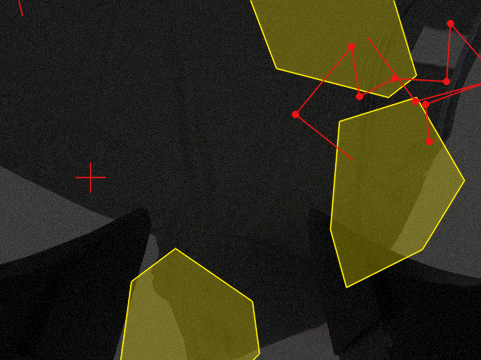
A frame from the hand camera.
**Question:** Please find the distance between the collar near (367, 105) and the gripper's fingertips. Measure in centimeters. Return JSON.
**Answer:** {"value_cm": 15.6}

